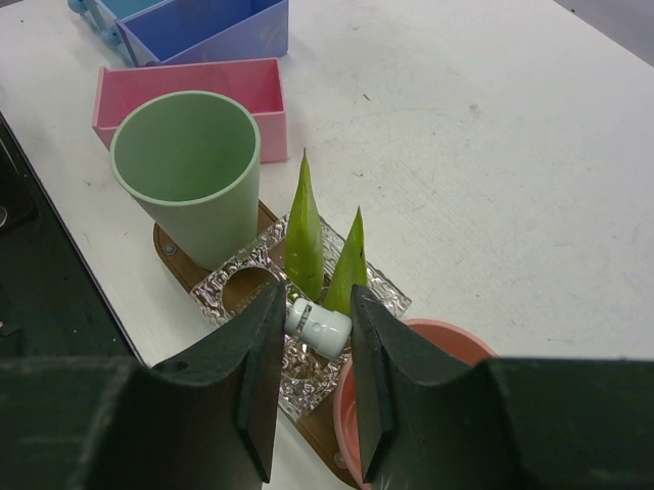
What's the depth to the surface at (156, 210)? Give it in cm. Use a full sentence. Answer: The surface at (156, 210) is at a depth of 23 cm.
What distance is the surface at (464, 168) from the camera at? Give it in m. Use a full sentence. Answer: Relative to the camera, the surface at (464, 168) sits at a depth of 0.43 m.
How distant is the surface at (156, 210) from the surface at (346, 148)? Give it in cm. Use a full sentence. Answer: The direct distance between the surface at (346, 148) and the surface at (156, 210) works out to 26 cm.
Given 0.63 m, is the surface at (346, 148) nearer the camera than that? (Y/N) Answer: Y
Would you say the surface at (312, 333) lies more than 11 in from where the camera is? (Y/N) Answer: N
